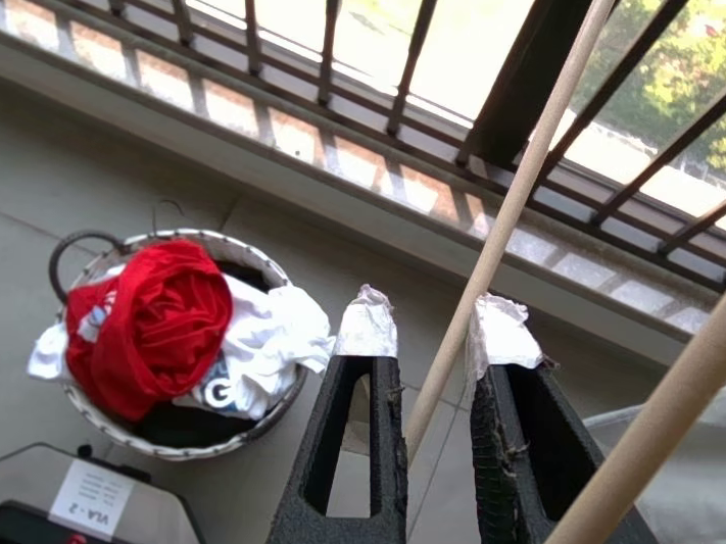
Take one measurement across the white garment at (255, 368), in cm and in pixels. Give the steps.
Real size ≈ 20.6 cm
Edge pixels: (236, 416), (289, 286)
Size in pixels = √((289 - 236)² + (416 - 286)²) = 140 px
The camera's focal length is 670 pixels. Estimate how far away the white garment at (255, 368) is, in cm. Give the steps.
Distance from the camera = focal length · real size / size in pixels = 670 · 20.6 / 140 = 98.6 cm
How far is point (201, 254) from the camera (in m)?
0.988
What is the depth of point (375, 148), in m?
1.156
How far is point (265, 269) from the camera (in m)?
1.046
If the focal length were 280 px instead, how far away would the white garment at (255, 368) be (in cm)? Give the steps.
Distance from the camera = focal length · real size / size in pixels = 280 · 20.6 / 140 = 41.2 cm
